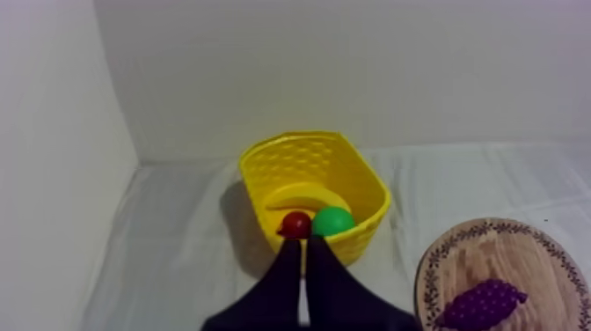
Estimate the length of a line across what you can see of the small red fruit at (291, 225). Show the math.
Actual span ≈ 4.8 cm
Endpoints: (280, 225), (310, 225)
Span in pixels = 310 - 280 = 30 px
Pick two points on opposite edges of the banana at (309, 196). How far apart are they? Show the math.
Actual span ≈ 13.2 cm
Endpoints: (268, 195), (341, 197)
Span in pixels = sqrt((341 - 268)^2 + (197 - 195)^2) = 73 px
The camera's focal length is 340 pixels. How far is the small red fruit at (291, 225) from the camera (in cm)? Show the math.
Distance = focal length * actual span / span in pixels = 340 * 4.8 / 30 = 54.4 cm
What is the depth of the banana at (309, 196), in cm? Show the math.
Distance = focal length * actual span / span in pixels = 340 * 13.2 / 73 = 61.5 cm
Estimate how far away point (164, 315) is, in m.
0.454
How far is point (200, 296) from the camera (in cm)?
47.9
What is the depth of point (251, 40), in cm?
58.4
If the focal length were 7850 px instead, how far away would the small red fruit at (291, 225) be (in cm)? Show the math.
Distance = focal length * actual span / span in pixels = 7850 * 4.8 / 30 = 1256.0 cm
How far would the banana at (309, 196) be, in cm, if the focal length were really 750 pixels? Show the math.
Distance = focal length * actual span / span in pixels = 750 * 13.2 / 73 = 135.6 cm
